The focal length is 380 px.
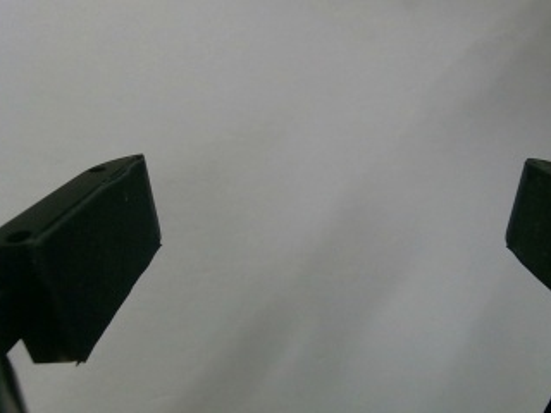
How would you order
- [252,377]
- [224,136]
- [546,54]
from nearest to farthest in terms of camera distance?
1. [252,377]
2. [224,136]
3. [546,54]

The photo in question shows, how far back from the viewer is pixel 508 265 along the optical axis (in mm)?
164

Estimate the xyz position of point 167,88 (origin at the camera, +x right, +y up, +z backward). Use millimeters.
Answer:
(-62, 69, -225)

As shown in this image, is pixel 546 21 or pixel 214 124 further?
pixel 546 21

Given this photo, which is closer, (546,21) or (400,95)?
(400,95)

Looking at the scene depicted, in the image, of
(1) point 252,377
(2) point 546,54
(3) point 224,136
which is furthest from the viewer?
(2) point 546,54

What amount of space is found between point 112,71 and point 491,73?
233 millimetres

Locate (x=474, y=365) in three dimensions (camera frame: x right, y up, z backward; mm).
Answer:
(82, -66, -146)

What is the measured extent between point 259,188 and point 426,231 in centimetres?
8.5

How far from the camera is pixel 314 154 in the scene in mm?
199

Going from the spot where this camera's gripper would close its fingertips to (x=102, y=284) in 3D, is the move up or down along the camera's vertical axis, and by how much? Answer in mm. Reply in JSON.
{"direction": "down", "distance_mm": 20}

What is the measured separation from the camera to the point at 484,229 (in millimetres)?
173

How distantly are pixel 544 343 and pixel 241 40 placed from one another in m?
0.234

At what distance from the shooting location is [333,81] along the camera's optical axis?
8.78 inches

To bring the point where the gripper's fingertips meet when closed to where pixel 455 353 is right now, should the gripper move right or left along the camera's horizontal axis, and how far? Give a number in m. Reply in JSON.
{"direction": "right", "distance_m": 0.060}

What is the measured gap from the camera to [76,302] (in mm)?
69

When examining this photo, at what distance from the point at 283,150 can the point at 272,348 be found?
3.93 inches

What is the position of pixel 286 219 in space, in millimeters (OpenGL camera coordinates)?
(6, -6, -181)

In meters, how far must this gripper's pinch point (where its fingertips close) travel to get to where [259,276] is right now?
0.075

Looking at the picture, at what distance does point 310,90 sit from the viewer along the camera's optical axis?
0.221m

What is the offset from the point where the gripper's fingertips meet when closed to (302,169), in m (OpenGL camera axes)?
(-0.001, 0.015, -0.088)

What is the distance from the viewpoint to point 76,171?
0.200 meters

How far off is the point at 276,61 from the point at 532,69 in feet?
0.537

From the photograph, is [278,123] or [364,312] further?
[278,123]

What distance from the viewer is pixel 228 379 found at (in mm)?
149

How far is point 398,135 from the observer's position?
202 millimetres

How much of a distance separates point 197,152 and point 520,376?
182 mm
